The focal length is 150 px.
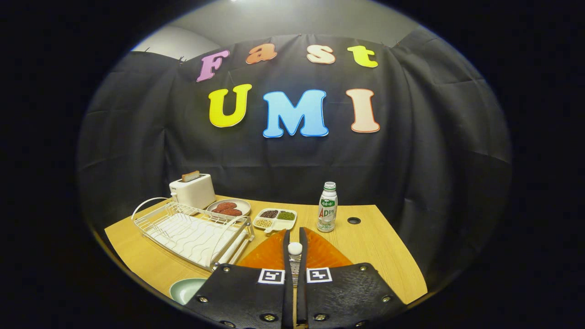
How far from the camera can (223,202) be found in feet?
2.180

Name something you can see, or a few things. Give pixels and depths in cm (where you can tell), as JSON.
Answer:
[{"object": "white toaster", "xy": [192, 190], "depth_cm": 52.4}, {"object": "white wire dish rack", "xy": [192, 232]}, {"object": "spoon", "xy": [295, 250]}, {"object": "pale green plate", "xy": [187, 288]}, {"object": "white bottle", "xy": [327, 208], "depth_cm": 45.8}, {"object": "wooden table", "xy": [379, 255], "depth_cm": 32.0}]

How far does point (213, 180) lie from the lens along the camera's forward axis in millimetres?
856

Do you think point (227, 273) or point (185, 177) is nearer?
point (227, 273)

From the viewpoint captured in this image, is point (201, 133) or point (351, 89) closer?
point (351, 89)

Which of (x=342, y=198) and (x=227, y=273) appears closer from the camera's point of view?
(x=227, y=273)

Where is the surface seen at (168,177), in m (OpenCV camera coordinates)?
(-1.002, 0.061, 0.847)

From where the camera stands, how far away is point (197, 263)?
22.1 centimetres

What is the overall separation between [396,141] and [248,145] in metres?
0.836

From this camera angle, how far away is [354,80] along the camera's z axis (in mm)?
663

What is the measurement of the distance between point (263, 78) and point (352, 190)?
908 mm

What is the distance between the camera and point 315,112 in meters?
0.733

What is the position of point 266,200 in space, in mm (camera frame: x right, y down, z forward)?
(-181, 201, 858)

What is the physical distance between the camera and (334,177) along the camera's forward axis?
0.791m

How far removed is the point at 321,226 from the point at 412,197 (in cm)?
59.3

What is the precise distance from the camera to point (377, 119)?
2.276 feet

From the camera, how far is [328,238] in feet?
1.479

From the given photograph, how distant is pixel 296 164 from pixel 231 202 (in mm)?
409
